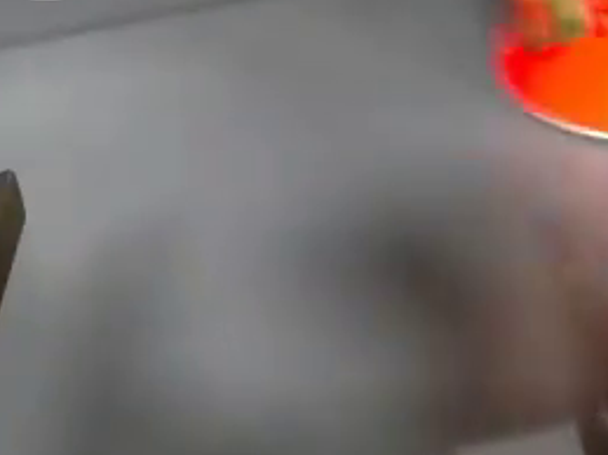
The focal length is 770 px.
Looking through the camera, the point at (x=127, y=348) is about 164 millimeters away.
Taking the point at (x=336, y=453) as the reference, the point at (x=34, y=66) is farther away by 86 millimeters.
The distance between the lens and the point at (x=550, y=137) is 201 millimeters.
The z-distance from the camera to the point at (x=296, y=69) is 225 millimeters.
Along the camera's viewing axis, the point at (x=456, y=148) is 199 millimeters out.
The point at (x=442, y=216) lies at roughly 184 millimeters from the camera.
